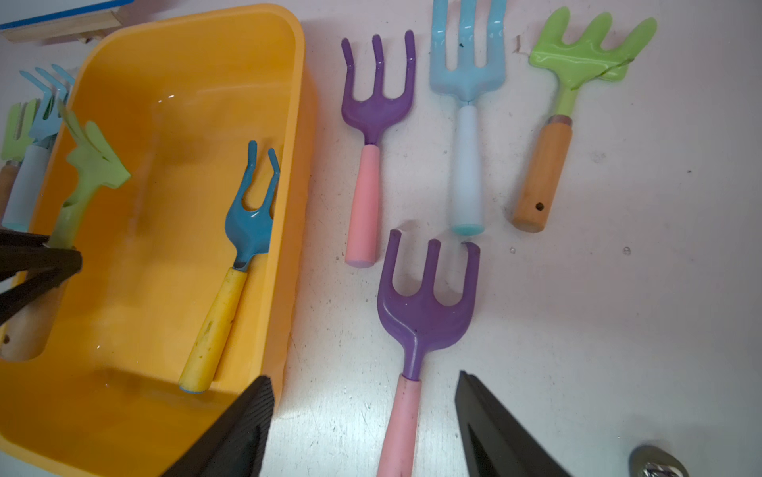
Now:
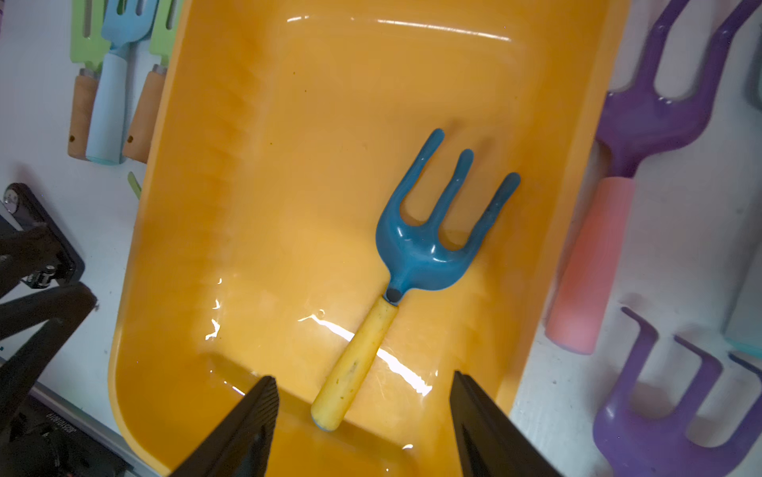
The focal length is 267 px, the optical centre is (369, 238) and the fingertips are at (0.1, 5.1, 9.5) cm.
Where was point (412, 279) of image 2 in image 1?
[257, 249]
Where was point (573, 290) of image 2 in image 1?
[353, 223]
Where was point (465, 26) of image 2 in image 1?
[266, 81]
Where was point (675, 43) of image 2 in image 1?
[391, 69]
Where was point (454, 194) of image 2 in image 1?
[276, 182]
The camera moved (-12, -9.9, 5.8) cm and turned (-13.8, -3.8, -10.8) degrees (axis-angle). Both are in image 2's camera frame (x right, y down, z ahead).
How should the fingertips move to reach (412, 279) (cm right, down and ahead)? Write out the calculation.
Same point in image 1: (257, 249)
Lens distortion: small
Corrected for the turn = (257, 249) rotated by (13.8, 3.8, 10.8) degrees = (280, 165)
Parallax in x = 280 - 412 = -132 px
Pixels from centre = 280 - 369 = -89 px
Depth = (focal length * move right - pixels from centre * move ahead) / parallax = (267 * (-12) - (-89) * 5.8) / (-132) = (-3204 - (-516.2)) / (-132) = -2687.8 / (-132) = 20.4 cm
Right of the camera ~ 3.3 cm
Down from the camera ~ 2.9 cm
From the fingertips = (right, down, depth) - fingertips = (3.3, 2.9, 20.4) - (0.1, 5.1, 9.5) = (3.2, -2.2, 10.9) cm
Between the fingers? no
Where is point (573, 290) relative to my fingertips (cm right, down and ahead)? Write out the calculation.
Same point in image 1: (353, 223)
Lens distortion: small
Corrected for the turn = (353, 223) rotated by (13.8, 3.8, 10.8) degrees = (380, 156)
Parallax in x = 380 - 573 = -193 px
Pixels from centre = 380 - 369 = 11 px
Depth = (focal length * move right - pixels from centre * move ahead) / parallax = (267 * (-12) - 11 * 5.8) / (-193) = (-3204 - 63.8) / (-193) = -3267.8 / (-193) = 16.9 cm
Right of the camera ~ 13.0 cm
Down from the camera ~ 3.1 cm
From the fingertips = (right, down, depth) - fingertips = (13.0, 3.1, 16.9) - (0.1, 5.1, 9.5) = (12.9, -2.0, 7.4) cm
Between the fingers? no
